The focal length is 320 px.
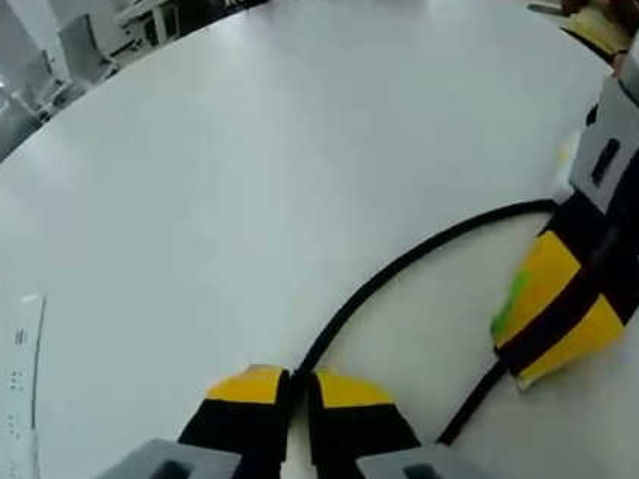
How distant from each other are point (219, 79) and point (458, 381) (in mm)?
332

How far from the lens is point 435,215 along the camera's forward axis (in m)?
0.160

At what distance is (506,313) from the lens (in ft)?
0.349

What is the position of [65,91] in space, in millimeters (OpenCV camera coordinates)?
(-1700, -977, 1464)

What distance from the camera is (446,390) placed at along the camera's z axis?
0.117m

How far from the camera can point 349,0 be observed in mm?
339

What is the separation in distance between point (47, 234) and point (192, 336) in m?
0.237

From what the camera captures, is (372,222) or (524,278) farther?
(372,222)

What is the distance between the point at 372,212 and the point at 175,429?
0.156 metres

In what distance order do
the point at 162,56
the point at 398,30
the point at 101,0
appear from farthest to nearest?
the point at 101,0 > the point at 162,56 > the point at 398,30

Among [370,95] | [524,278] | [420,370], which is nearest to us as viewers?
[524,278]

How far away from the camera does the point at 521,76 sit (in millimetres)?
197

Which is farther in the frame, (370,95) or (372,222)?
(370,95)

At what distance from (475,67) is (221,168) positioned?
221 millimetres

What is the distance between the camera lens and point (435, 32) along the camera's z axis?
0.830 ft

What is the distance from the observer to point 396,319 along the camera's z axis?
0.456 ft

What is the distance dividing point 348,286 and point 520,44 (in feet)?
0.933

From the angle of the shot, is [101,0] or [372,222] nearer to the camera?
[372,222]

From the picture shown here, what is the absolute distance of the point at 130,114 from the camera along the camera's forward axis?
316 mm

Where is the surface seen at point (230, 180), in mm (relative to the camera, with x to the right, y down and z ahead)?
(-60, -40, 208)

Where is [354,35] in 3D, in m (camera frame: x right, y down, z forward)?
(0.040, -0.206, 0.277)

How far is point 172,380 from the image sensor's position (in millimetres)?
145

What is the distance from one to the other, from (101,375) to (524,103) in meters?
0.343
